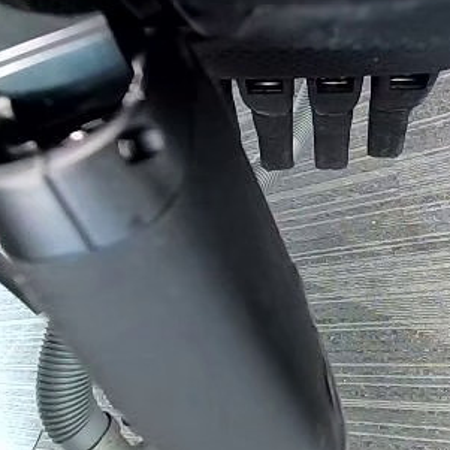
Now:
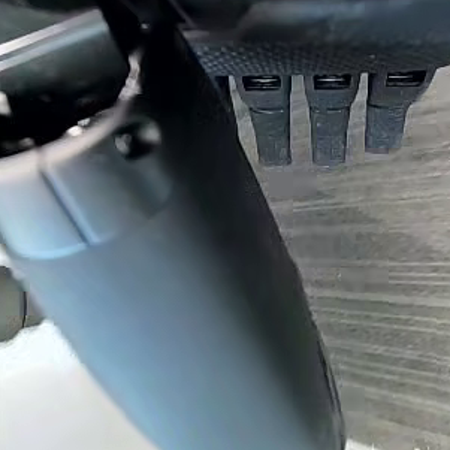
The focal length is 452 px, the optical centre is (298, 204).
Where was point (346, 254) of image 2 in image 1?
[343, 354]
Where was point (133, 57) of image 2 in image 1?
on the gripper
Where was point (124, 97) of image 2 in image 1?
on the gripper
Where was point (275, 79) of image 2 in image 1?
on the gripper
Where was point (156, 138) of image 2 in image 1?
on the gripper
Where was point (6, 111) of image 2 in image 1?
on the gripper
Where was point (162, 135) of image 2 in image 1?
on the gripper
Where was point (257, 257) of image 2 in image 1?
on the gripper
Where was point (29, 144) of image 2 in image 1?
on the gripper
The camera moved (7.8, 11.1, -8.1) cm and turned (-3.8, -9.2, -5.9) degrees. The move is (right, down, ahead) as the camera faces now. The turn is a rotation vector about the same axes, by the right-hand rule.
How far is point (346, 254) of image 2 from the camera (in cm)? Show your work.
Same point in image 1: (343, 354)
Lens distortion: small
Without the rotation = (343, 354) rotated by (3.8, 9.2, 5.9) degrees = (402, 332)
Disparity in y = 332 − 254 = 78 px
Pixels from centre = 332 − 204 = 128 px
Depth = (focal length × move down − pixels from centre × move ahead) ÷ disparity = (452 × 11.1 − 128 × (-8.1)) ÷ 78 = (5017.2 − (-1036.8)) ÷ 78 = 6054 ÷ 78 = 77.6 cm
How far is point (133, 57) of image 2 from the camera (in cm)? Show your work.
Same point in image 1: it moves with the camera, so can't triangulate
Estimated depth ≈ 5.1 cm
